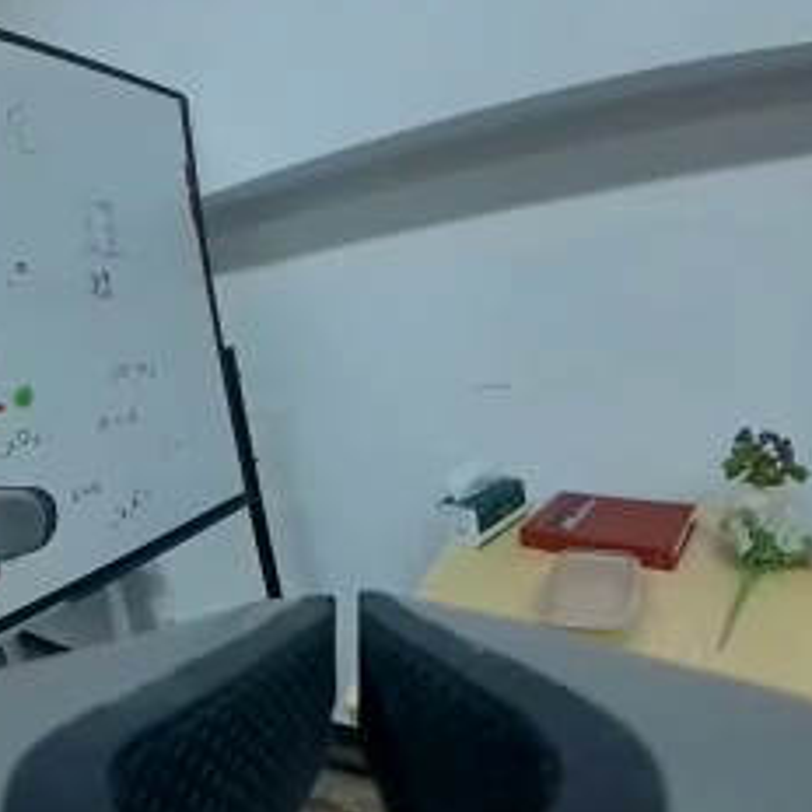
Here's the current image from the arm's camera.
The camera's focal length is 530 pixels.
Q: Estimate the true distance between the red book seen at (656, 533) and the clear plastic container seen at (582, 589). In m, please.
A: About 0.171 m apart.
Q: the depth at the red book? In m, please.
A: The camera is 0.692 m from the red book.
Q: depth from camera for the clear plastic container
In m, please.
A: About 0.621 m from the camera.
